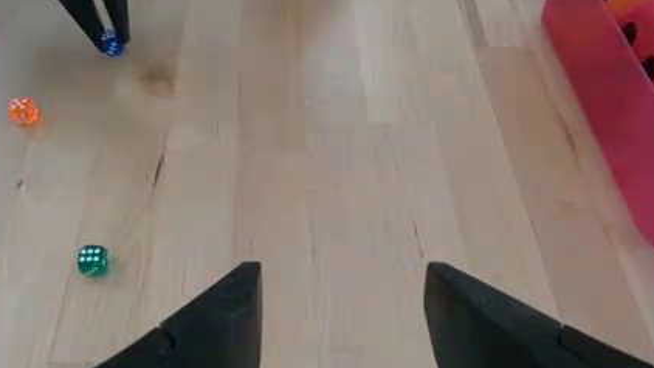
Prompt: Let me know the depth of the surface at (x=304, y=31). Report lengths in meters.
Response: 0.416 m.

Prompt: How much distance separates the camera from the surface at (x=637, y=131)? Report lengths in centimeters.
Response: 32.0 cm.

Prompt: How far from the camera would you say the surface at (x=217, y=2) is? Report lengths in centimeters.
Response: 43.1 cm.

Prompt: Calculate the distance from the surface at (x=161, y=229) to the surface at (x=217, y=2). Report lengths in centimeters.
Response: 22.3 cm.

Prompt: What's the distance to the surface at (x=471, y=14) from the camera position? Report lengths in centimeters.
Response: 44.3 cm.

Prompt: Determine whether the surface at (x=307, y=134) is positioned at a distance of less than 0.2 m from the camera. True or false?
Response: False.

